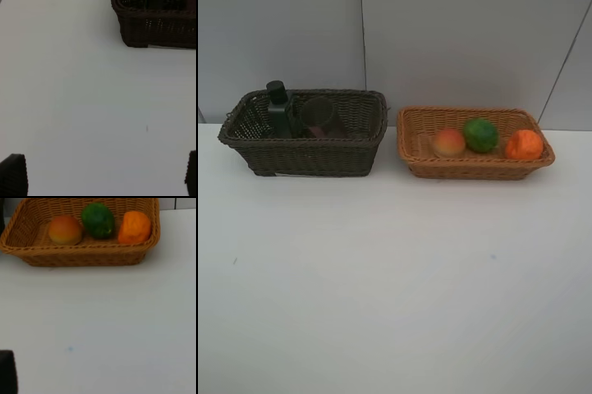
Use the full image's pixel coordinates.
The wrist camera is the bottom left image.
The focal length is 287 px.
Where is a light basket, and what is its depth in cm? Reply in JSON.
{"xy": [83, 254], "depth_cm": 53.0}
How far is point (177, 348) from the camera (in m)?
0.44
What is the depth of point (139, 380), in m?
0.41
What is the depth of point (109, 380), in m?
0.42
